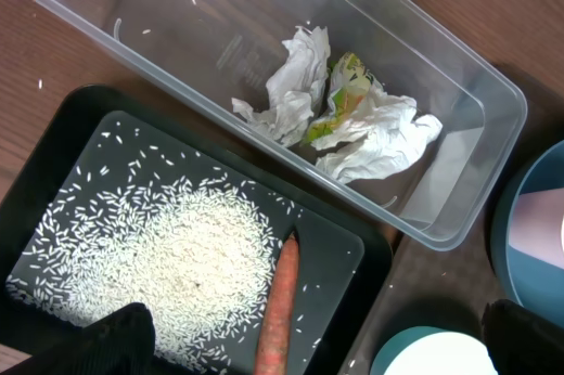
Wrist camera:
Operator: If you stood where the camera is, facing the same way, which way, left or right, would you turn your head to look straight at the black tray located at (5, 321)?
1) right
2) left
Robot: 2
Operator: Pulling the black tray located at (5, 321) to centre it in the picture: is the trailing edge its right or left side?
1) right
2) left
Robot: 2
